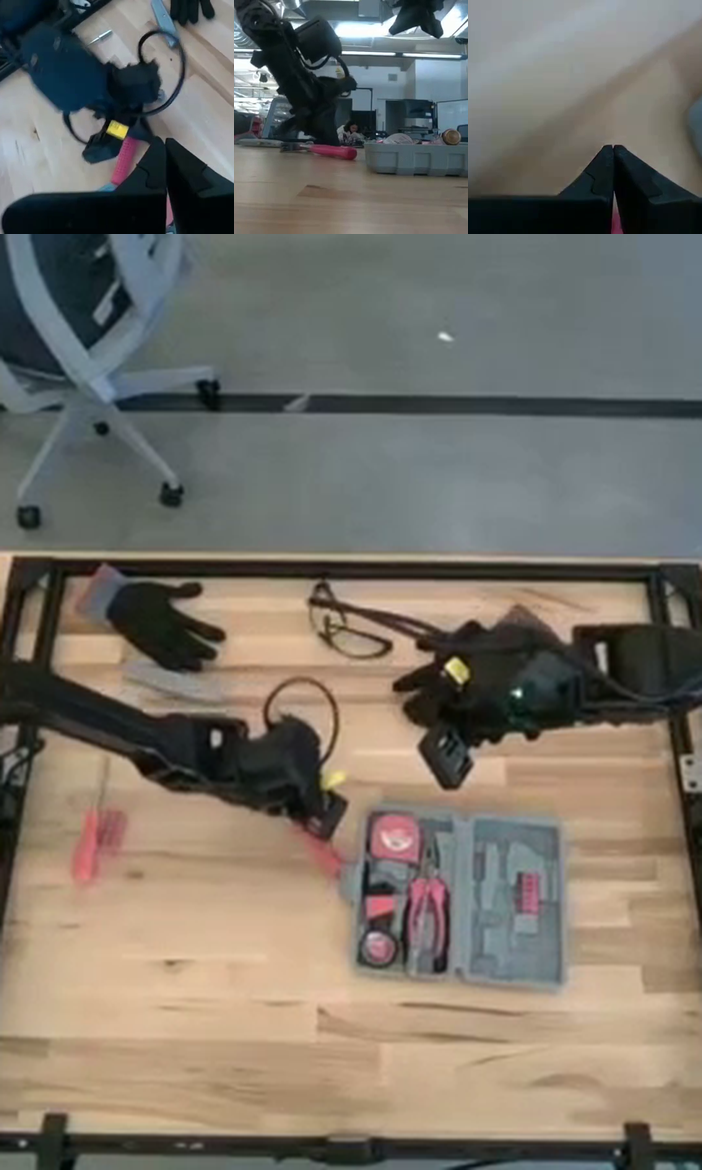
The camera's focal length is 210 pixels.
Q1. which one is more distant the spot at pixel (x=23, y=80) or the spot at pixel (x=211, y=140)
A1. spot at pixel (x=23, y=80)

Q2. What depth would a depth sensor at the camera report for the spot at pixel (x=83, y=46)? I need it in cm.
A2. 19.3

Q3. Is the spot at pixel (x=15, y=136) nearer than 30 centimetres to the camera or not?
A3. Nope.

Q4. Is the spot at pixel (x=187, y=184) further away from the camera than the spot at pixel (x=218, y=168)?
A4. Nope.

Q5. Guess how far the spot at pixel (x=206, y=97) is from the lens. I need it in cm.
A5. 35.1

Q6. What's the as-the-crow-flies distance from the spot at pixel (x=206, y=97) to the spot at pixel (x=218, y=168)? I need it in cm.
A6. 12.2

